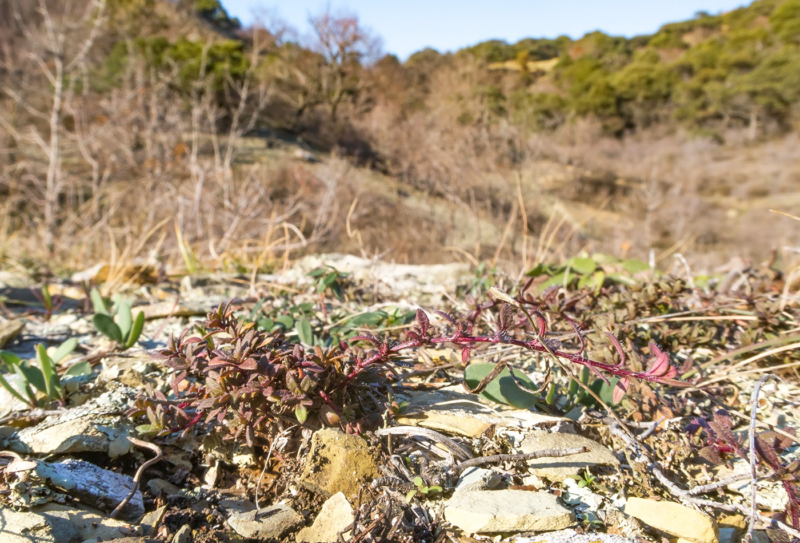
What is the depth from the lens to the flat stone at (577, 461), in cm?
20.6
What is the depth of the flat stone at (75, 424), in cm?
21.6
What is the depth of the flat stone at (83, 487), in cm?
19.6
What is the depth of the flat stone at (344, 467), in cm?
19.5
